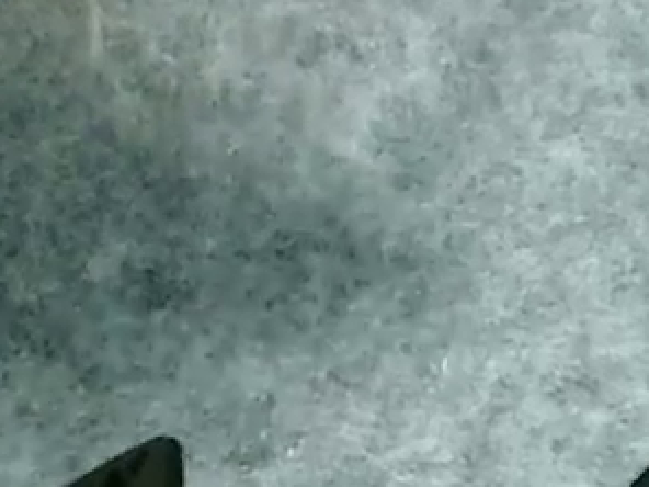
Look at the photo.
Query: What's the camera's distance to the point at x=270, y=44 (inches)? Digits only.
Result: 6.5
Query: How far into the scene is the point at x=490, y=411, counting from the camera (inches)? Digits only.
Result: 6.4
Query: Range to the point at x=69, y=330 (inches)? Digits only.
Result: 6.1
Query: Judging from the image, how far is the point at x=123, y=108 from the point at x=270, y=44 (inches)? Digits only.
Result: 1.0
Query: I'd like the distance from the camera to the point at x=95, y=141. (Unit: inches) Digits only.
Result: 6.3
